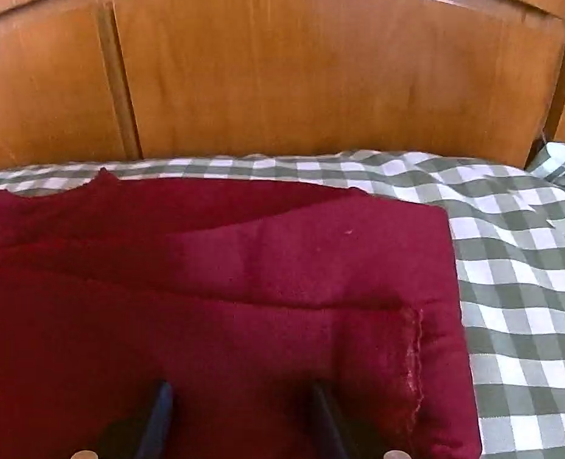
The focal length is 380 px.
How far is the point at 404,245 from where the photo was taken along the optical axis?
14.8 cm

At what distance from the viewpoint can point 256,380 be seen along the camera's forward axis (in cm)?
10.6

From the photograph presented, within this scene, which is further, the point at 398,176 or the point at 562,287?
the point at 398,176

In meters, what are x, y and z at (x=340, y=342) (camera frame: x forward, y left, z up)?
(0.115, -0.019, -0.035)

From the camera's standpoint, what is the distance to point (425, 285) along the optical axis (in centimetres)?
13.6

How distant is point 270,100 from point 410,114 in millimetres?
119

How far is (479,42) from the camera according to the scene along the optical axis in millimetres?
259

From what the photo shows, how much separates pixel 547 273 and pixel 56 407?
9.46 inches

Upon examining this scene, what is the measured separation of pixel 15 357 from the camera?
0.331ft

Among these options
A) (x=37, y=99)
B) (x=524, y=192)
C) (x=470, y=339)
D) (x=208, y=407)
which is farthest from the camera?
(x=37, y=99)

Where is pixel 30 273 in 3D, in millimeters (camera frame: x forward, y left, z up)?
(121, 96, -13)

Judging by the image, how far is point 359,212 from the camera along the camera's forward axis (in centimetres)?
15.6

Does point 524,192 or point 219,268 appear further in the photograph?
point 524,192

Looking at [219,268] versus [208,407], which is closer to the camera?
[208,407]

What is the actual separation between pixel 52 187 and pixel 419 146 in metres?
0.301

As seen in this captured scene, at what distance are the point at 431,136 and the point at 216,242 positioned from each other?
0.837 feet

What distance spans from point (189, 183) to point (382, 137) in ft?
0.637

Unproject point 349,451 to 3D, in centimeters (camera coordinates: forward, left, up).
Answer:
(7.3, -1.6, -4.9)

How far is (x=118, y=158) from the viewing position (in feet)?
1.083

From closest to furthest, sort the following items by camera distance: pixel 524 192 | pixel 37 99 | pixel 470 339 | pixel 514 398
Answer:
pixel 514 398, pixel 470 339, pixel 524 192, pixel 37 99

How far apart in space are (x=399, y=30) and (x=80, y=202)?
0.851 feet

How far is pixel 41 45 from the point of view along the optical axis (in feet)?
0.833

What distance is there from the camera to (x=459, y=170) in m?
0.244
